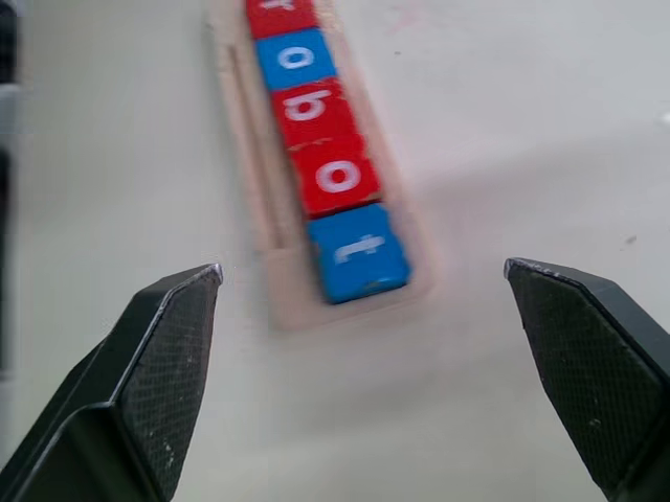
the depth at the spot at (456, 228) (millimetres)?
164 millimetres
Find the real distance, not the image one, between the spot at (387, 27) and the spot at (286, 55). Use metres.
0.057 metres
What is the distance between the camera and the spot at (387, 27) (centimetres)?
20.7 centimetres
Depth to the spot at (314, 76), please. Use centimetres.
18.5 centimetres
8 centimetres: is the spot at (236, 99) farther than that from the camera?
yes
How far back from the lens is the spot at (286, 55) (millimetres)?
190 millimetres
